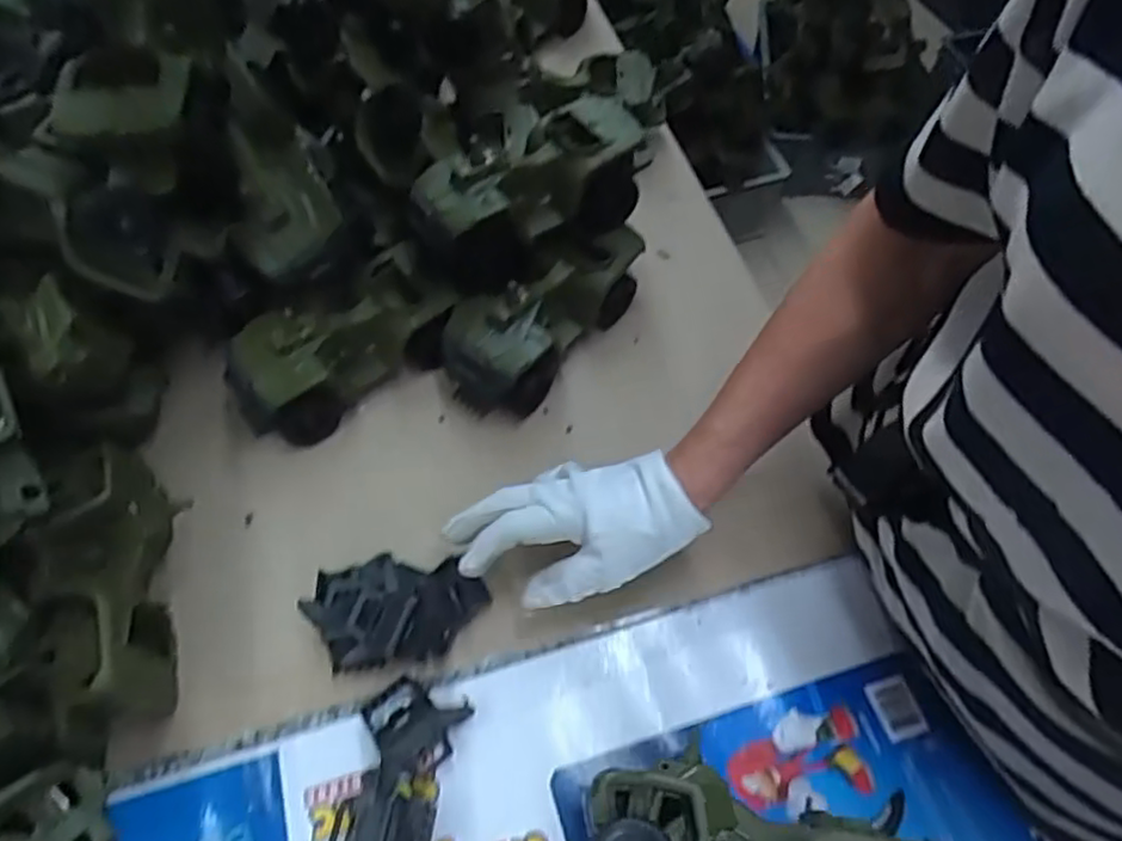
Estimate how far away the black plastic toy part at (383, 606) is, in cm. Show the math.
Opposite edges: (302, 615), (488, 589)
Real span ≈ 12.3 cm
Apparent span = √((488 − 302)² + (615 − 589)²) = 188 px
Focal length ≈ 750 px
Depth = focal length × real span ÷ apparent span = 750 × 12.3 ÷ 188 = 49.1 cm
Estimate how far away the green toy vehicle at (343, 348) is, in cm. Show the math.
Opposite edges: (248, 425), (454, 290)
Real span ≈ 18.8 cm
Apparent span = √((454 − 248)² + (425 − 290)²) = 246 px
Depth = focal length × real span ÷ apparent span = 750 × 18.8 ÷ 246 = 57.3 cm
